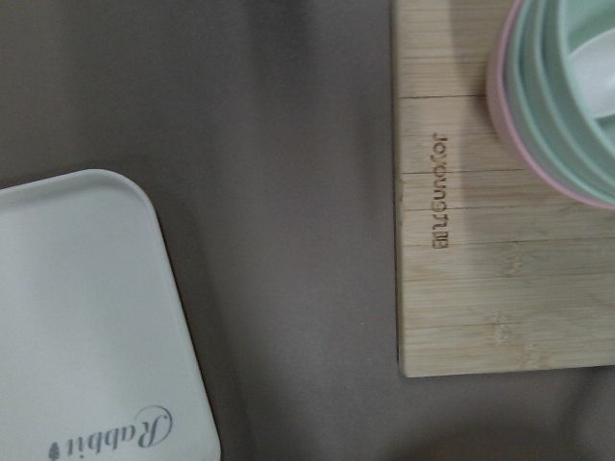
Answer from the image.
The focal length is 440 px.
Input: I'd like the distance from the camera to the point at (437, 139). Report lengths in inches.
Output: 10.5
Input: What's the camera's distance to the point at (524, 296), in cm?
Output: 28.1
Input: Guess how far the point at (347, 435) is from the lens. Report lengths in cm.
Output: 30.4
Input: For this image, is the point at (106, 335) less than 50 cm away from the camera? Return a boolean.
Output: True
